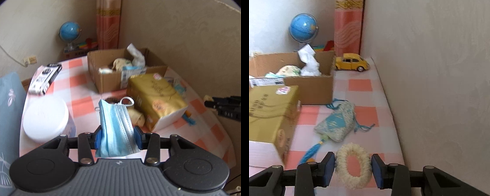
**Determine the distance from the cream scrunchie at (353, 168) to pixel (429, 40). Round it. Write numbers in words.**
Eight inches

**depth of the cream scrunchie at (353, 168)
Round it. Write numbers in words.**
Eight inches

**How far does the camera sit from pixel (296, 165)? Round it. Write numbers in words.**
Eight inches

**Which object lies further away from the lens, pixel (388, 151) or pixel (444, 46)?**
Pixel (388, 151)

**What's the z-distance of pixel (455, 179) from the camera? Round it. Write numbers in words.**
Three inches

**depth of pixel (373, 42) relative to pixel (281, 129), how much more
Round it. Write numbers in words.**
Fourteen inches

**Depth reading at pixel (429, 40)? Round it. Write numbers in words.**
Eight inches

